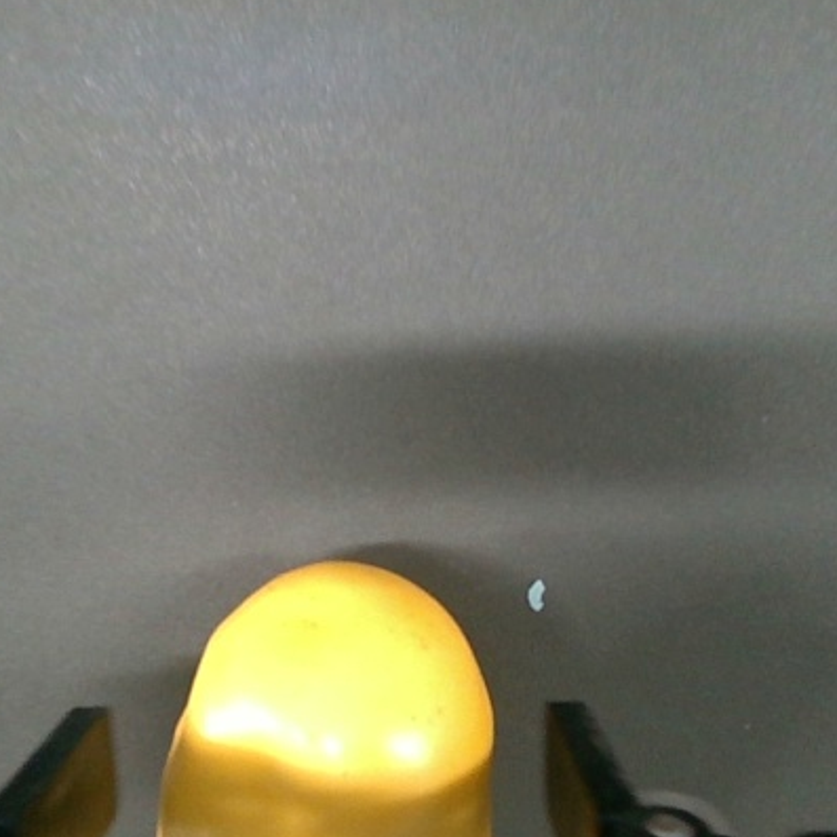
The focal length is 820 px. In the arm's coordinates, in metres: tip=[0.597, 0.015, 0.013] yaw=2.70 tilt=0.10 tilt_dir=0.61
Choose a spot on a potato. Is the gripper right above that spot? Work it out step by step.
Potato: pixel (329, 753)
Going straight down, the gripper lands at: (332, 764)
Offset right in the image ~ 0.004 m
Offset up in the image ~ 0.018 m
Image right, in the arm's axes = (cos(yaw), sin(yaw)) = (cos(2.70), sin(2.70)) = (-0.904, 0.427)
Image up, in the arm's axes = (-sin(yaw), cos(yaw)) = (-0.427, -0.904)
Move = offset right * image right + offset up * image up = 0.004 * (-0.904, 0.427) + 0.018 * (-0.427, -0.904) = (-0.011, -0.015) m
New position = tip + move = (0.597, 0.015) + (-0.011, -0.015) = (0.586, 0.000) m
Distance to move = sqrt((-0.011)**2 + (-0.015)**2) = 0.019 m
Lined up (within 0.02 m)? 0.019 < 0.02, so yes
